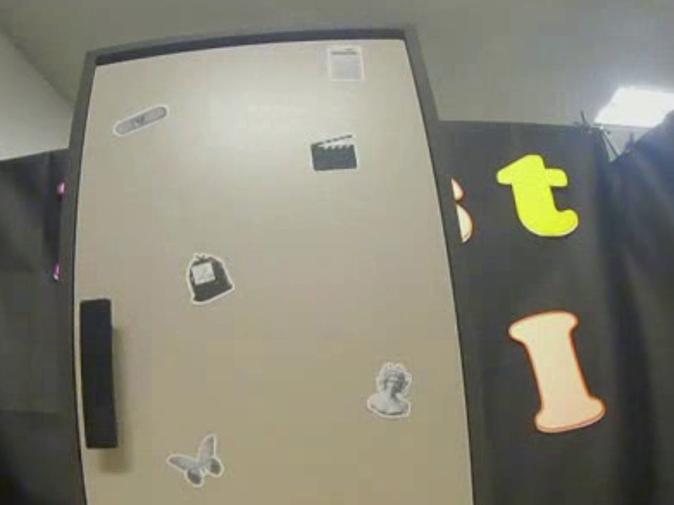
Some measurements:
<question>Measure the point at (492, 133) to the tall beige cabinet at (274, 388), straight line.
A. 65 cm
B. 241 cm
C. 125 cm
D. 465 cm</question>
<answer>C. 125 cm</answer>
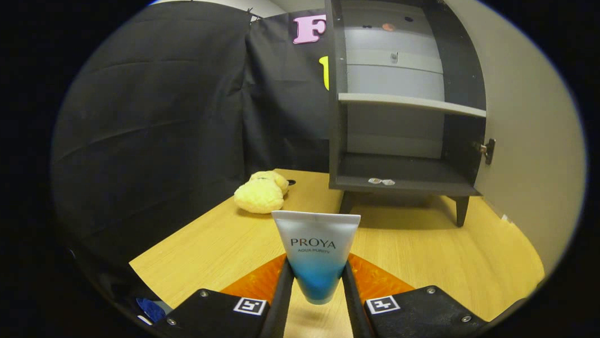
<question>Measure the white-to-blue squeeze tube at (316, 253) to the orange mat at (371, 279), straight line.
A. 7 cm
B. 4 cm</question>
<answer>B. 4 cm</answer>
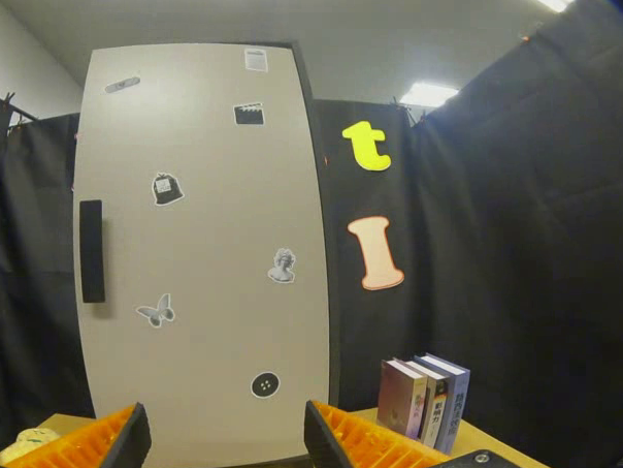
<question>Measure the point at (127, 19) to the point at (463, 145), straight line.
A. 213 cm
B. 98 cm</question>
<answer>A. 213 cm</answer>
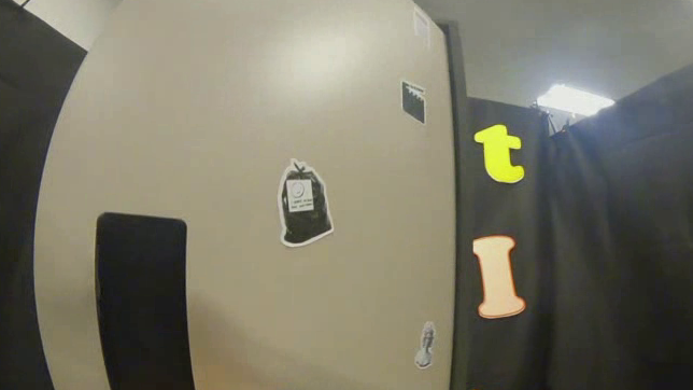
<question>Measure the point at (645, 223) to the point at (533, 69), straight line.
A. 94 cm
B. 202 cm
C. 437 cm
D. 941 cm</question>
<answer>B. 202 cm</answer>
